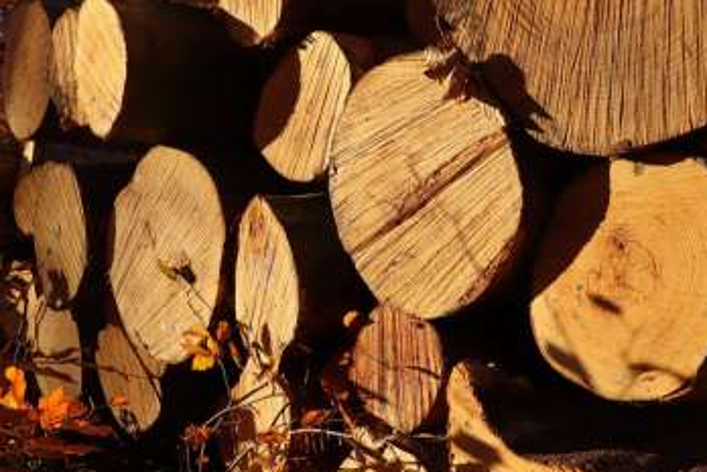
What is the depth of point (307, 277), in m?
2.047
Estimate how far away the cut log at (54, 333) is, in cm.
284.2
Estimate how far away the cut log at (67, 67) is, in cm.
257.6
